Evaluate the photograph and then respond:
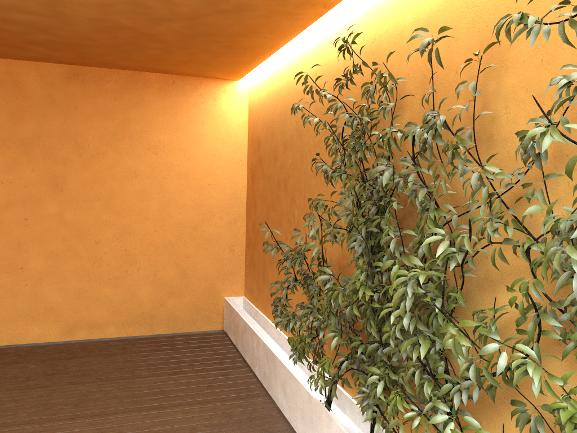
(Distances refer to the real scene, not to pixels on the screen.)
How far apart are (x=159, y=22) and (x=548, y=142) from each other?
3.15 m

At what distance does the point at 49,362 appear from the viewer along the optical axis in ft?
15.9

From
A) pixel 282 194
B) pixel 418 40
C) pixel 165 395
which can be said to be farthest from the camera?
pixel 282 194

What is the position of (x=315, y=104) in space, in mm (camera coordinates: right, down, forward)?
(213, -891, 3982)

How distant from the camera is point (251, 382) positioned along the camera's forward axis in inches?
177

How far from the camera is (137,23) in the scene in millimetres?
3831

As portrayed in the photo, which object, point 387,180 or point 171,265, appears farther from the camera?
point 171,265

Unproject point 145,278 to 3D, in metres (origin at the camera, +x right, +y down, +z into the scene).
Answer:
(-1.65, 0.71, 5.75)

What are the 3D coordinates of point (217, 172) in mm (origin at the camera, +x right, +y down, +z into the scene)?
(-846, -518, 5930)

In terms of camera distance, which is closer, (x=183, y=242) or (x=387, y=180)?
(x=387, y=180)

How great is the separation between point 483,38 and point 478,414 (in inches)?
64.2

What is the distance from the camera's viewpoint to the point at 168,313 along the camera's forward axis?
587 cm

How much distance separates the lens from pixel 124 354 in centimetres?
511

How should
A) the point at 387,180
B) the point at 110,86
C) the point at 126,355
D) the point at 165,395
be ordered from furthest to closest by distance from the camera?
1. the point at 110,86
2. the point at 126,355
3. the point at 165,395
4. the point at 387,180

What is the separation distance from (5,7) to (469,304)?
3.61 m

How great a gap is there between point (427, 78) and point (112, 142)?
13.1 feet

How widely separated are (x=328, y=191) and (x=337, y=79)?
988 mm

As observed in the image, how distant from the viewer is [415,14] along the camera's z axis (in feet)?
8.70

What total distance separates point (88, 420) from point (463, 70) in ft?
11.4

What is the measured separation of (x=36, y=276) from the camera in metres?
5.38

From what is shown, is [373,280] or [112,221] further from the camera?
[112,221]

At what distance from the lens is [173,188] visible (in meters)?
5.78

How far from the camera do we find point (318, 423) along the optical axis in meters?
3.25
